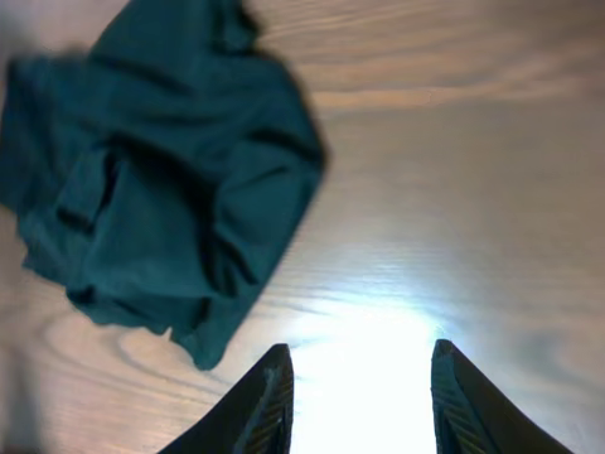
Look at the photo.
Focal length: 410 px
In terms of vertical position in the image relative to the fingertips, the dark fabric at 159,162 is further up.
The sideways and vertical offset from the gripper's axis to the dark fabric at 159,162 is 19.4 cm left and 3.6 cm down.
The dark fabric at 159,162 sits 36.6 cm from the gripper's fingertips.
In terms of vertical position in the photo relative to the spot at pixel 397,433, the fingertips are further up.
